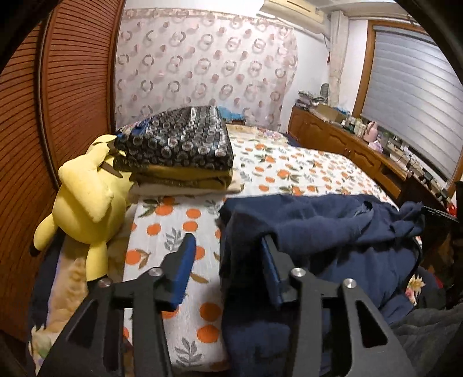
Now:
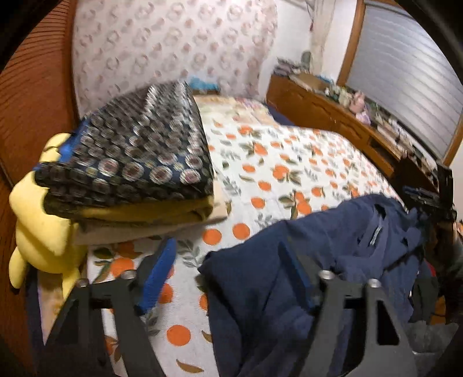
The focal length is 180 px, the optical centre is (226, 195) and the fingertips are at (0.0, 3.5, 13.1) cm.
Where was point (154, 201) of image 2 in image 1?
[196, 166]
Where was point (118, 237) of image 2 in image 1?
[164, 192]
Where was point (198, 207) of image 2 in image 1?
[222, 175]
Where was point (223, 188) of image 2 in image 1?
[239, 176]
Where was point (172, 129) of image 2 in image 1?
[208, 133]
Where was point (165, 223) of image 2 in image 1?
[199, 186]
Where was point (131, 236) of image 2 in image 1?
[173, 192]
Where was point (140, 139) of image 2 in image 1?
[187, 136]
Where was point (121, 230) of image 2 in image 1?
[167, 187]
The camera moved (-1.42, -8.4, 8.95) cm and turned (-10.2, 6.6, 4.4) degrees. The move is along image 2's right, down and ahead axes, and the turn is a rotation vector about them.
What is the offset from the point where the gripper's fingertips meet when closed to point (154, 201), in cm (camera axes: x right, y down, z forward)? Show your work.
Same point in image 1: (196, 166)
Lens distortion: small
Without the rotation = (196, 166) rotated by (10.2, -6.6, -4.4) degrees = (169, 134)
Parallax in y = 134 − 201 = -67 px
Pixels from centre = 134 − 195 = -61 px
Depth = (focal length × move down − pixels from centre × move ahead) ÷ parallax = (180 × (-8.4) − (-61) × 8.95) ÷ (-67) = (-1512 − (-545.95)) ÷ (-67) = -966.05 ÷ (-67) = 14.4 cm
Right of the camera ≈ -6.1 cm
Down from the camera ≈ 0.5 cm
From the fingertips = (right, down, depth) − fingertips = (-6.1, 0.5, 14.4) − (0.0, 3.5, 13.1) = (-6.1, -3.0, 1.3) cm
Between the fingers? no
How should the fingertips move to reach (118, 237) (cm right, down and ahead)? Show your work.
Same point in image 1: (164, 192)
Lens distortion: too large to triangulate
Depth by eye ≈ 15.3 cm
Right of the camera ≈ -10.9 cm
Down from the camera ≈ 4.3 cm
From the fingertips = (right, down, depth) − fingertips = (-10.9, 4.3, 15.3) − (0.0, 3.5, 13.1) = (-10.9, 0.8, 2.2) cm
Between the fingers? no
